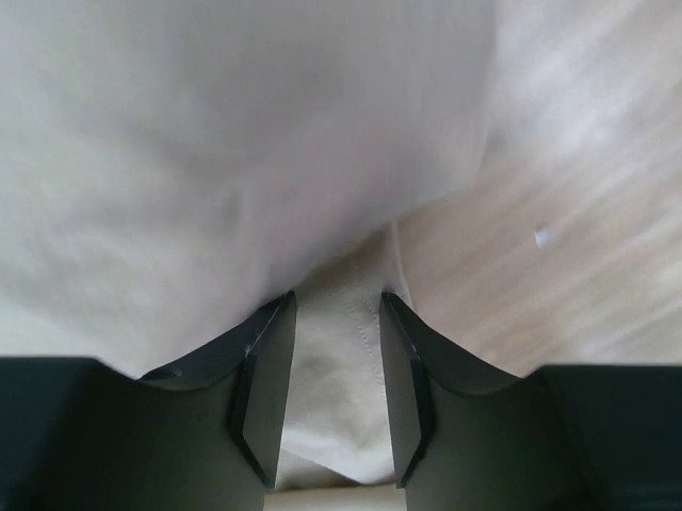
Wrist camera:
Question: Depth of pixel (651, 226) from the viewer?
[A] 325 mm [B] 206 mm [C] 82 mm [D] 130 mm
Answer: D

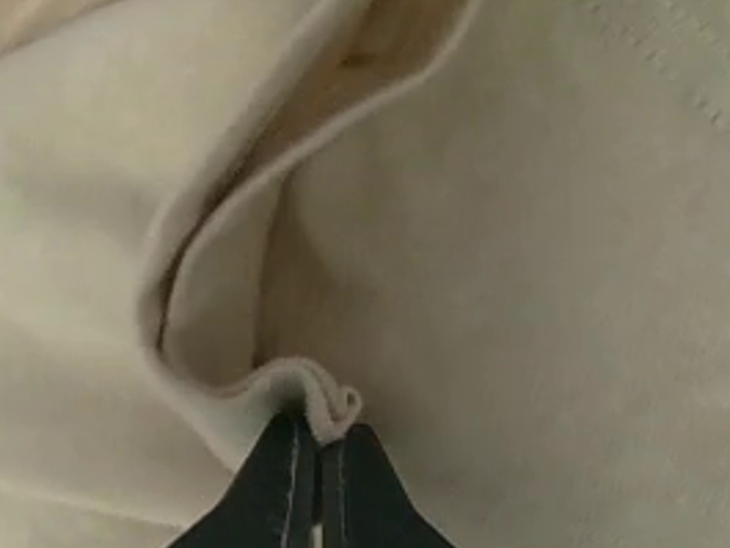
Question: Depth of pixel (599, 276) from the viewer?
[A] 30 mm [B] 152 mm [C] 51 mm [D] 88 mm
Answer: B

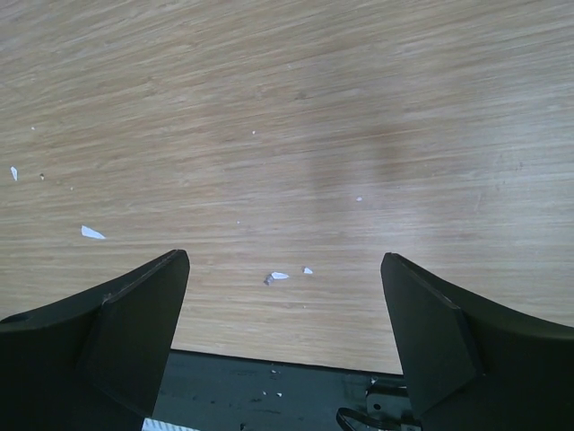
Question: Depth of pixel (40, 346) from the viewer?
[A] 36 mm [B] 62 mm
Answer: B

